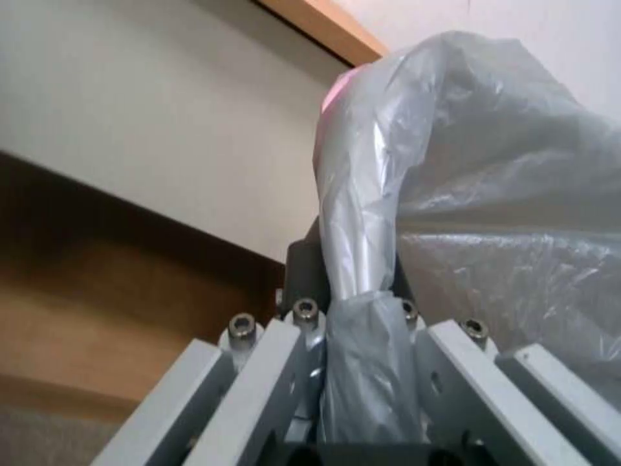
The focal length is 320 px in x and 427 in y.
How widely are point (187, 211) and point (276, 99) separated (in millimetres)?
104

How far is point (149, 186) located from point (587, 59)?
755mm

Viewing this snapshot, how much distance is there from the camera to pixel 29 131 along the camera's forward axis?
0.721ft

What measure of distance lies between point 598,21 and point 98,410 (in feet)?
2.967

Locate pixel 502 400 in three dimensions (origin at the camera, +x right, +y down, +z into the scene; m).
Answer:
(0.042, 0.027, 0.067)

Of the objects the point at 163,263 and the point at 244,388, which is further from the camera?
the point at 163,263

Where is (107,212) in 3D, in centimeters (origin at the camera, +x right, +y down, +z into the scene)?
(-34.0, -2.5, 52.3)

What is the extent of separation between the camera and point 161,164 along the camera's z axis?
9.46 inches

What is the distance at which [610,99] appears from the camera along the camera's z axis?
2.012 feet

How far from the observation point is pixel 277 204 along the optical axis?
267 mm

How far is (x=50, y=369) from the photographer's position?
0.349 metres

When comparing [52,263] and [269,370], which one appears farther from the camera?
[52,263]

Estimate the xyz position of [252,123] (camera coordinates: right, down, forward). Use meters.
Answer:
(-0.042, -0.061, 0.233)

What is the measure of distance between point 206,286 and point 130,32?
1.210ft

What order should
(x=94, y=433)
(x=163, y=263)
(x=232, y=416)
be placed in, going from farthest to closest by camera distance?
(x=163, y=263)
(x=94, y=433)
(x=232, y=416)

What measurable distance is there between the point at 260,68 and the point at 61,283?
379 mm

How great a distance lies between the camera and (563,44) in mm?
559

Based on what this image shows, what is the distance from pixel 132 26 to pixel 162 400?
7.69 inches

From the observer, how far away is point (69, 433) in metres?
0.377

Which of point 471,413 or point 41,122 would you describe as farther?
point 41,122

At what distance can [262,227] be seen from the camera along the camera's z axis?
0.276m

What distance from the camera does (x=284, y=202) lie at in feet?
0.876

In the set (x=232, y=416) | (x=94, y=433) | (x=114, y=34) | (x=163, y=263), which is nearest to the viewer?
(x=232, y=416)
